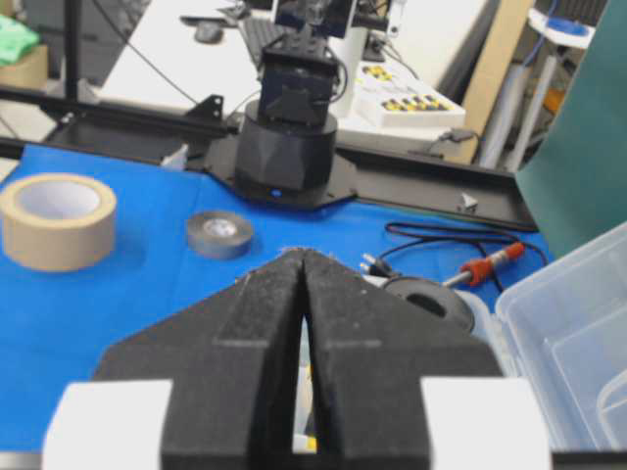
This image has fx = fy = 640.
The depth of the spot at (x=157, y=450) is 7.7 centimetres.
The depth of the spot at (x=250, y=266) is 67.2 centimetres.
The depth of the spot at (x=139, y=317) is 57.9 centimetres.
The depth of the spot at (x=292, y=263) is 13.9 centimetres.
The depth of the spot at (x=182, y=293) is 61.6 centimetres.
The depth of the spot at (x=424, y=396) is 7.9 centimetres.
